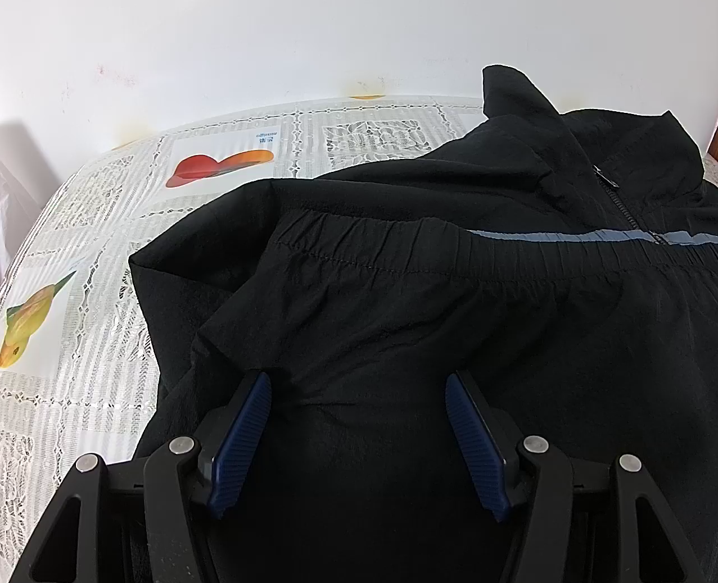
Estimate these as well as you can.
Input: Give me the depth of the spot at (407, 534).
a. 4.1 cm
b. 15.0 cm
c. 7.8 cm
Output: c. 7.8 cm
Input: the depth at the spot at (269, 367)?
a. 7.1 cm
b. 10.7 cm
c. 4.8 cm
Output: b. 10.7 cm
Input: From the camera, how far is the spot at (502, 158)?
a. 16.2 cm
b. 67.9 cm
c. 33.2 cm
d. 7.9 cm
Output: a. 16.2 cm
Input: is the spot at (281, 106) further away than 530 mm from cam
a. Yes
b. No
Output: b. No
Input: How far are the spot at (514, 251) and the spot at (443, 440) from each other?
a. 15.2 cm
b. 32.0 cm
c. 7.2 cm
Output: c. 7.2 cm
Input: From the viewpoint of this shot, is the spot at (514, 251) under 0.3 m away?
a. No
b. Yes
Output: b. Yes
